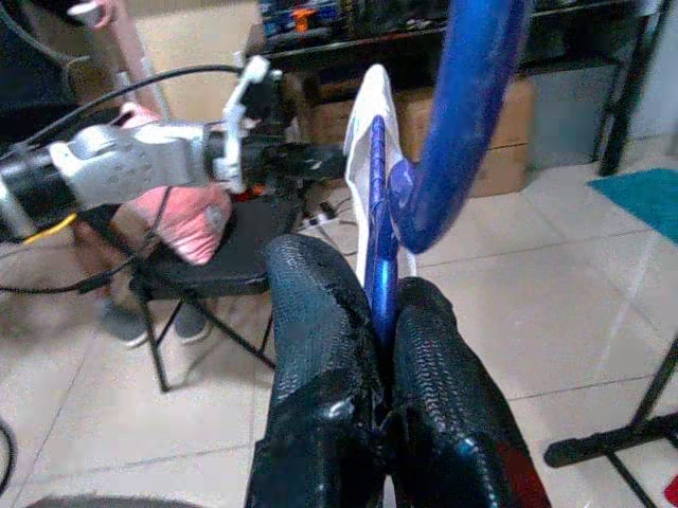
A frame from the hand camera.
(1) Find the depth of the spot at (x=377, y=339).
Solution: Somewhere near 2.9 inches.
(2) what is the distance from camera to the spot at (x=143, y=262) minus the distance to the spot at (x=387, y=411)
Solution: by 32.8 inches
(3) Answer this for the image: the spot at (x=162, y=334) closer to the camera than the spot at (x=350, y=311)? (Y/N)
Solution: N
(4) Which is at a greater distance from the camera, the spot at (x=293, y=215) or the spot at (x=74, y=169)?
Solution: The spot at (x=293, y=215).
